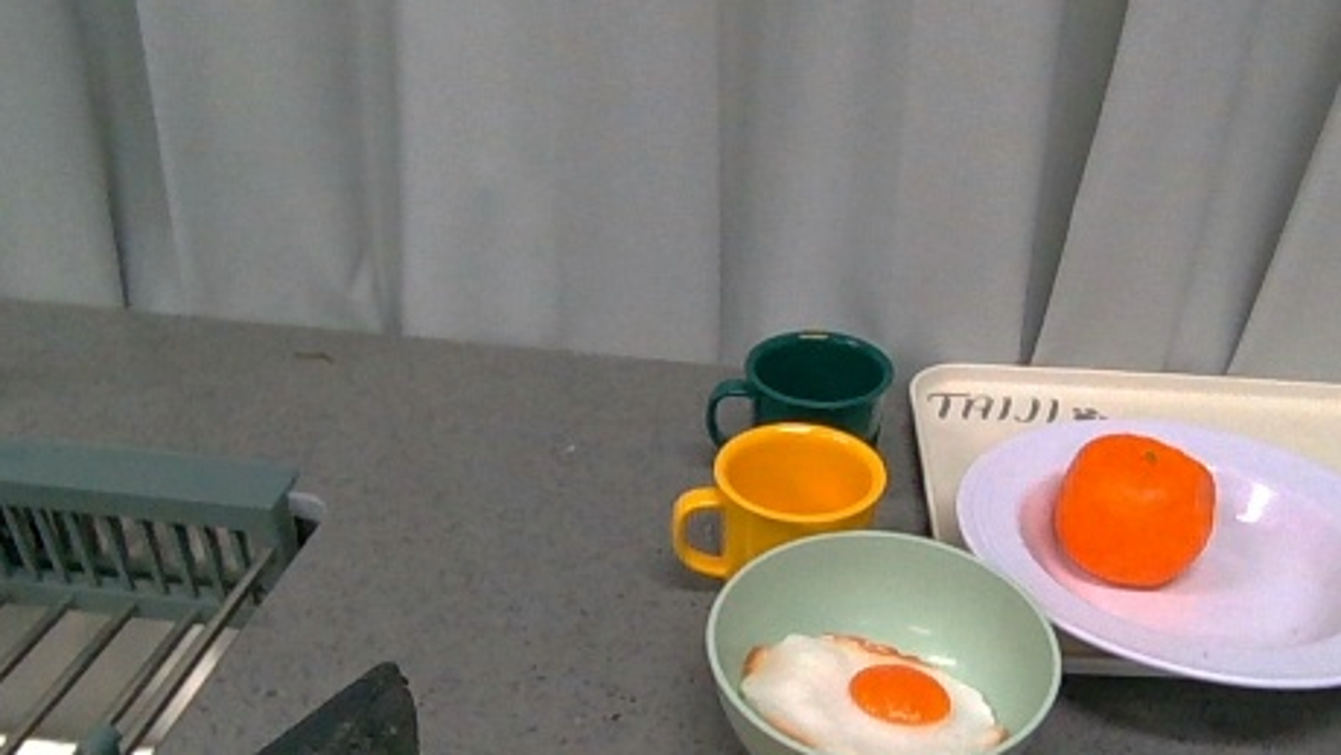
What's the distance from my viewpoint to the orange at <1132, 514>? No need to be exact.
0.54 metres.
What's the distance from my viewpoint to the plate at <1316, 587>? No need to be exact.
0.57 metres.
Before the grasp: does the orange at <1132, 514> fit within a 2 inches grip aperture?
No
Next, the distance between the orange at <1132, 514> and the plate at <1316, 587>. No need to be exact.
Just about 0.11 metres.
